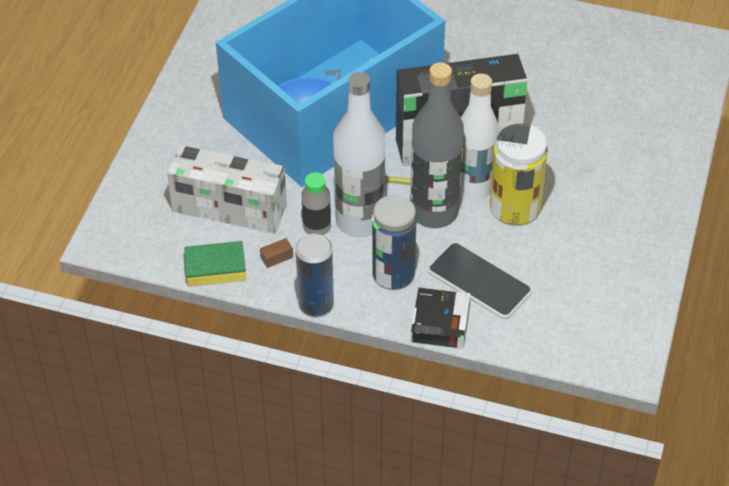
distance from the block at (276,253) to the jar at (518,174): 0.4 meters.
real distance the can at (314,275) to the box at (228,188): 0.2 meters.
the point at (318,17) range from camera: 2.6 meters.
